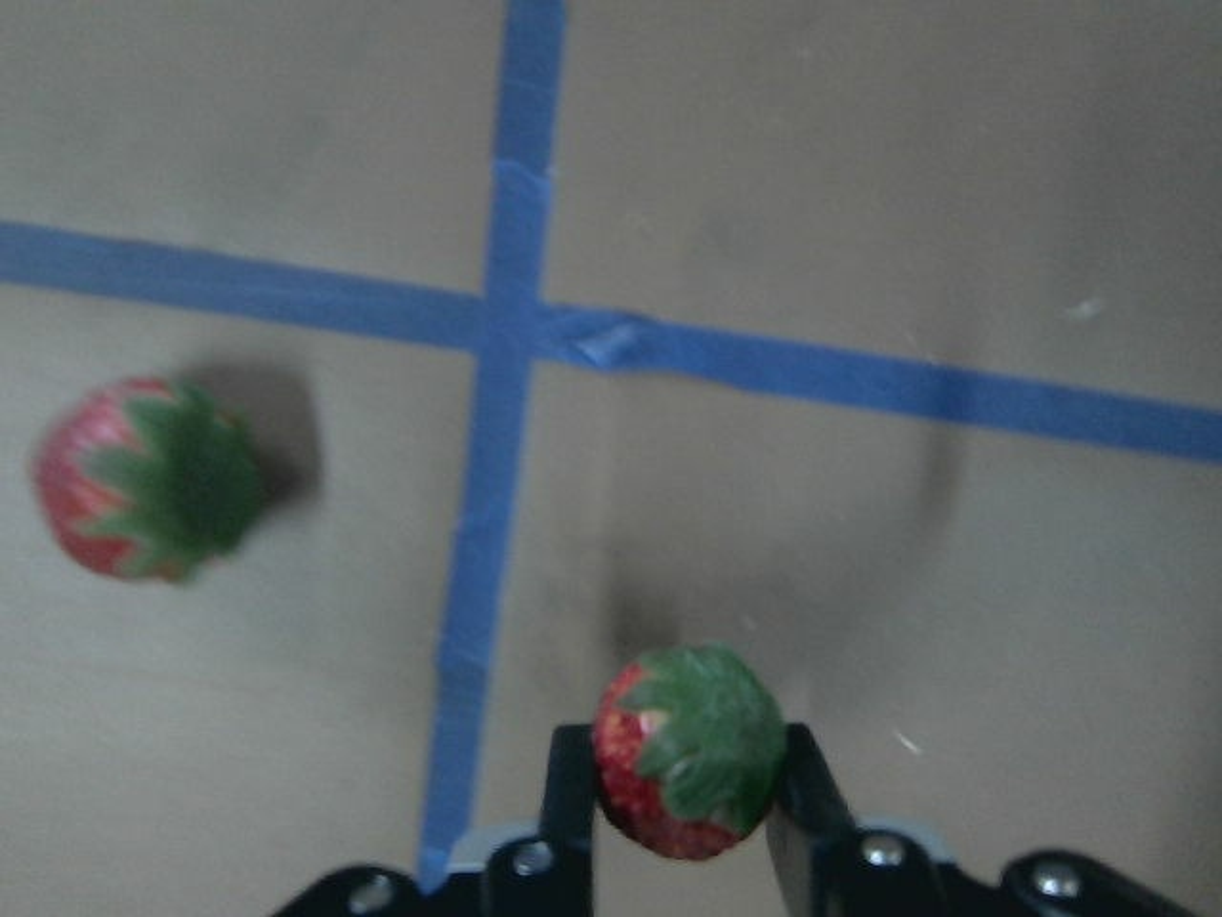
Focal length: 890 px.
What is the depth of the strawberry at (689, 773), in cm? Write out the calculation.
Actual span: about 3.2 cm
Opposite edges: (689, 648), (689, 858)
Apparent span = 858 - 648 = 210 px
Depth = focal length * actual span / apparent span = 890 * 3.2 / 210 = 13.6 cm
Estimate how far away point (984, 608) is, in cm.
18.2
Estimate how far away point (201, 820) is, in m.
0.185
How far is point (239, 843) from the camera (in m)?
0.186
